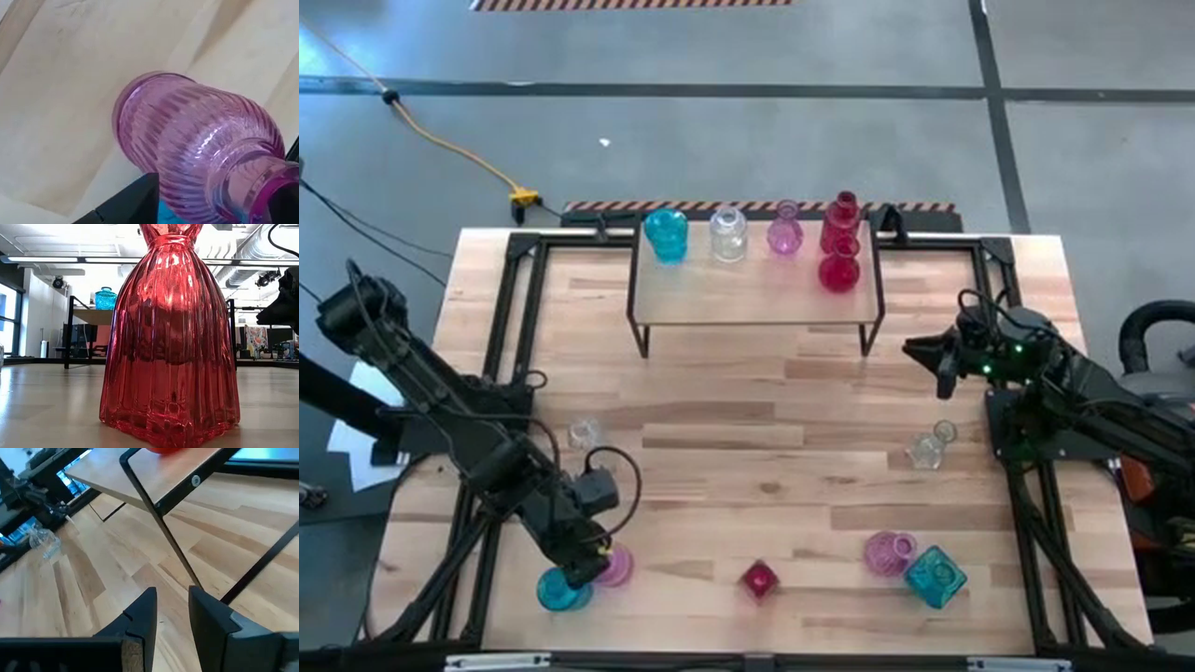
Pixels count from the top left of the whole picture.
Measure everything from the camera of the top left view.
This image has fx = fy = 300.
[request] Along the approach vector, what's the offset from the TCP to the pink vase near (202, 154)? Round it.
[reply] 1 cm
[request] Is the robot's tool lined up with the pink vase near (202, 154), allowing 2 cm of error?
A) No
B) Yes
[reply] B)
